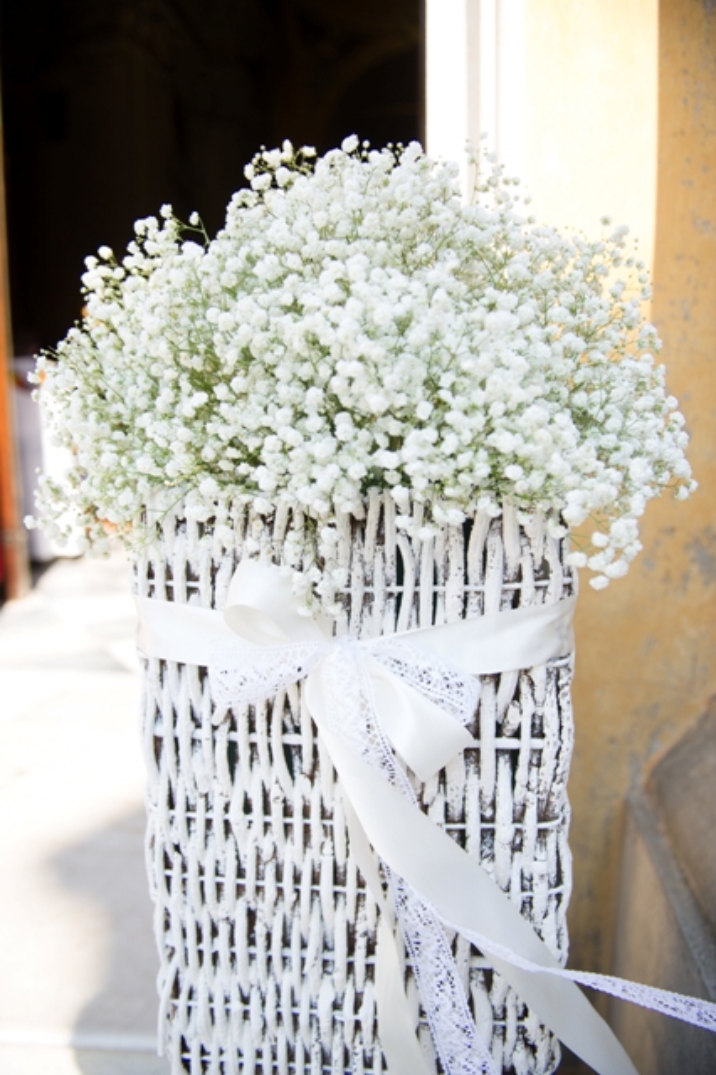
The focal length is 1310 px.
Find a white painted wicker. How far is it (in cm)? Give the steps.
Location: (288, 812)
Opposite edges: (247, 1074), (479, 514)
Size in the image = √((479 − 247)² + (1074 − 514)²) = 606 px
Actual size ≈ 43.7 cm
Distance from the camera = focal length × actual size / size in the image = 1310 × 43.7 / 606 = 94.5 cm
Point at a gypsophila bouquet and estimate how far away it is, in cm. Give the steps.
Location: (362, 360)
Opposite edges: (44, 360), (659, 370)
Size in the image = √((659 − 44)² + (370 − 360)²) = 615 px
Actual size ≈ 41.4 cm
Distance from the camera = focal length × actual size / size in the image = 1310 × 41.4 / 615 = 88.2 cm
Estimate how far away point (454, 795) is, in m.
0.92
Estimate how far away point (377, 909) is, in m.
0.95
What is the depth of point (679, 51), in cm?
126.2
